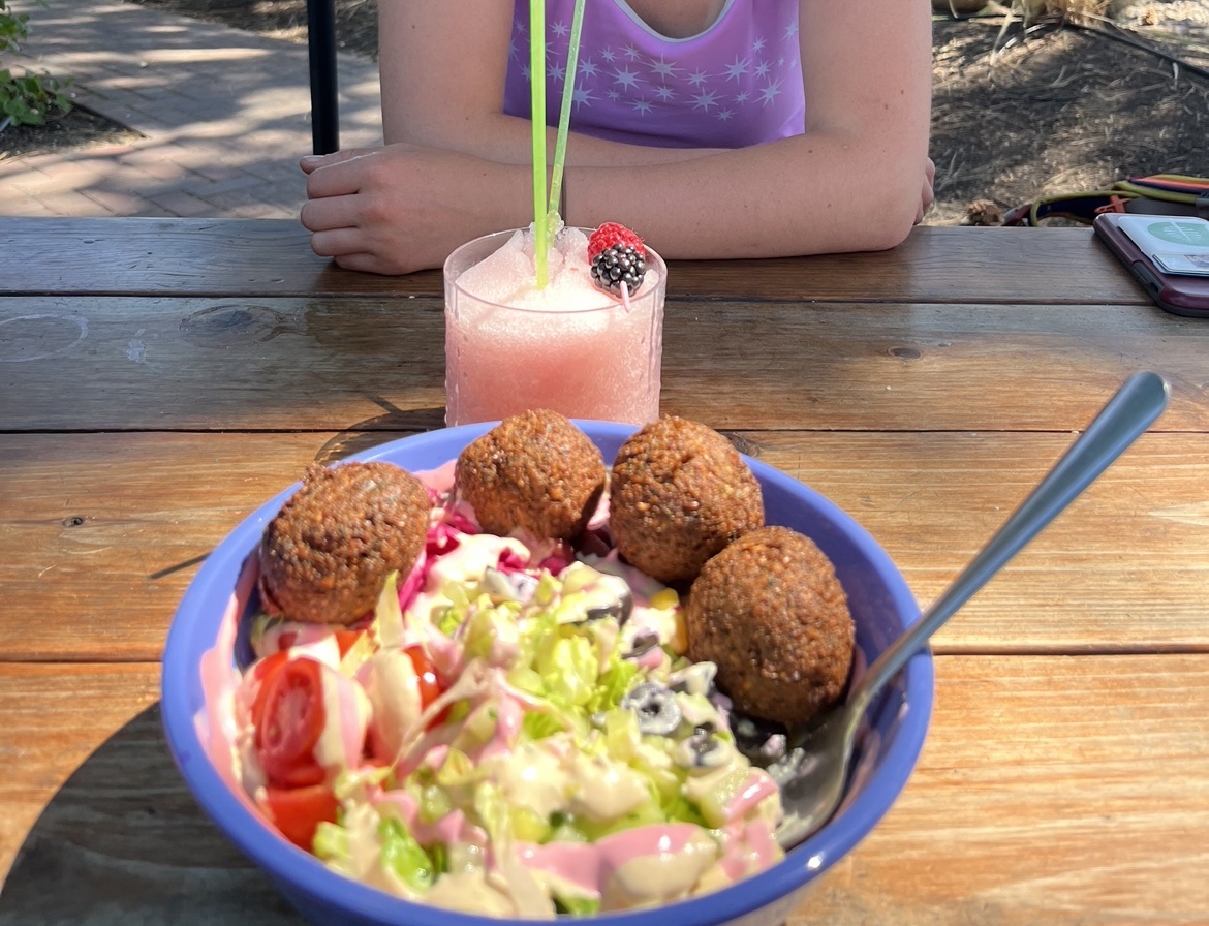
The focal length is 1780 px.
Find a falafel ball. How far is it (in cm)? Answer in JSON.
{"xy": [774, 626], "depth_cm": 48.3}
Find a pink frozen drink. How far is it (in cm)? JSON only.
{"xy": [549, 333], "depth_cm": 62.8}
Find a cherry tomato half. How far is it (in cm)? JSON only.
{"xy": [291, 723], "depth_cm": 45.9}
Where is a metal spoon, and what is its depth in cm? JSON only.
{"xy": [1045, 503], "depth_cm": 44.9}
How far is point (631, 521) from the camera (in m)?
0.52
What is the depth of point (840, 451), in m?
0.69
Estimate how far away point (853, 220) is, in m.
0.86
